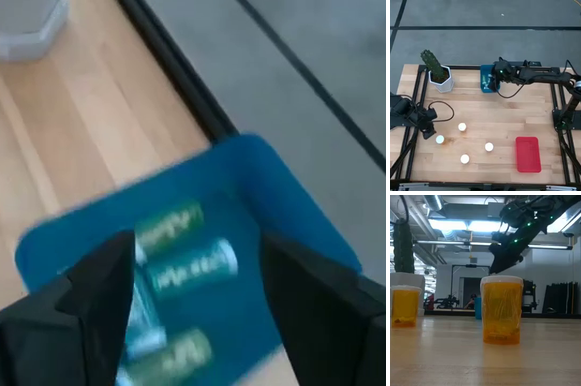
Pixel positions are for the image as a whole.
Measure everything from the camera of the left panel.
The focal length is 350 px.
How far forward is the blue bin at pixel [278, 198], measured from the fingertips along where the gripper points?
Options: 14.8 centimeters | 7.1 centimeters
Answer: 14.8 centimeters
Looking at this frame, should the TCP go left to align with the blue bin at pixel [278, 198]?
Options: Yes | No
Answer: No
